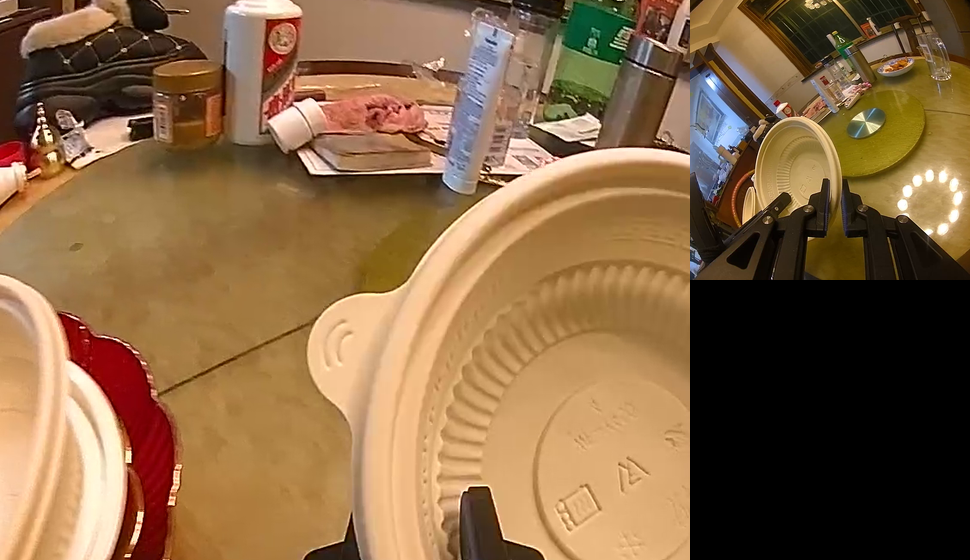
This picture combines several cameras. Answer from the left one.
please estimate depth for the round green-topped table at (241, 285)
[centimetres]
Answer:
38.5 centimetres.
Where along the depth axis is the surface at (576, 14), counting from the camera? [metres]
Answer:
0.660 metres.
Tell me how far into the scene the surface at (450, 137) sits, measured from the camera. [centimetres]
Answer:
48.0 centimetres.
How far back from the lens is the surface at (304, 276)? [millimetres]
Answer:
398 millimetres.
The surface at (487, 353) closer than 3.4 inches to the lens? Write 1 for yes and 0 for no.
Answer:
0
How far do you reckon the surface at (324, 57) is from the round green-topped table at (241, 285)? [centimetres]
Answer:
147.1 centimetres.
